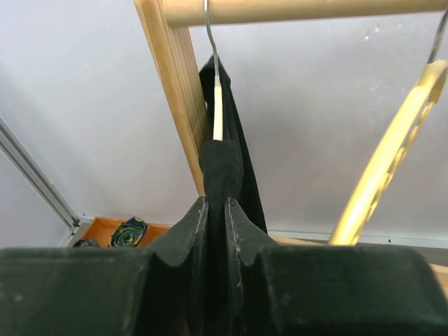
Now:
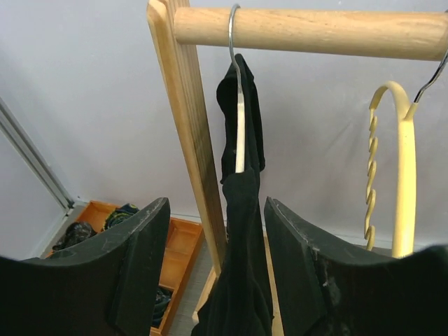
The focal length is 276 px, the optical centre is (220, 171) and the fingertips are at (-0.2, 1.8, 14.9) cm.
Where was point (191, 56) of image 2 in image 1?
[184, 41]
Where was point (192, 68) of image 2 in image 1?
[186, 55]
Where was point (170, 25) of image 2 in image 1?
[158, 5]
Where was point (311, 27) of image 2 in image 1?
out of view
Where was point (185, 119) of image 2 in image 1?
[183, 110]
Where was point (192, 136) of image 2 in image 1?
[192, 130]
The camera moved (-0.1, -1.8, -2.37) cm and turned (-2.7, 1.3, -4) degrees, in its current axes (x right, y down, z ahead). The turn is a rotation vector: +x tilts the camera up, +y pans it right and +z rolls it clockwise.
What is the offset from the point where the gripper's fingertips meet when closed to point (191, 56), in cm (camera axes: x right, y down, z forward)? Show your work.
In image 1: (184, 41)
Lens distortion: small
Corrected for the turn = (184, 41) rotated by (2.7, -1.3, 4) degrees = (187, 22)
Disparity in y = 22 − 56 = -34 px
Pixels from centre = 22 − 171 = -149 px
Depth = (focal length × move down − pixels from centre × move ahead) / disparity = (276 × (-1.8) − (-149) × (-2.37)) / (-34) = (-496.8 − 353.13) / (-34) = -849.93 / (-34) = 25.0 cm
Right of the camera = (x − centre x) × depth / focal length = (191 − 220) × 25.0 / 276 = -2.6 cm
Down from the camera = (y − centre y) × depth / focal length = (56 − 171) × 25.0 / 276 = -10.4 cm
Offset = (right, down, depth) − fingertips = (-2.6, -10.4, 25.0) − (-0.2, 1.8, 14.9) = (-2.4, -12.2, 10.1) cm
Would the fingertips close on that exact spot? no
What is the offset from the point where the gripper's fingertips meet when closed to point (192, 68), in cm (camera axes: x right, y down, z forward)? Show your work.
In image 1: (186, 55)
Lens distortion: small
Corrected for the turn = (186, 55) rotated by (2.7, -1.3, 4) degrees = (188, 37)
Disparity in y = 37 − 68 = -31 px
Pixels from centre = 37 − 171 = -134 px
Depth = (focal length × move down − pixels from centre × move ahead) / disparity = (276 × (-1.8) − (-134) × (-2.37)) / (-31) = (-496.8 − 317.58) / (-31) = -814.38 / (-31) = 26.3 cm
Right of the camera = (x − centre x) × depth / focal length = (192 − 220) × 26.3 / 276 = -2.7 cm
Down from the camera = (y − centre y) × depth / focal length = (68 − 171) × 26.3 / 276 = -9.8 cm
Offset = (right, down, depth) − fingertips = (-2.7, -9.8, 26.3) − (-0.2, 1.8, 14.9) = (-2.5, -11.6, 11.4) cm
Would the fingertips close on that exact spot? no
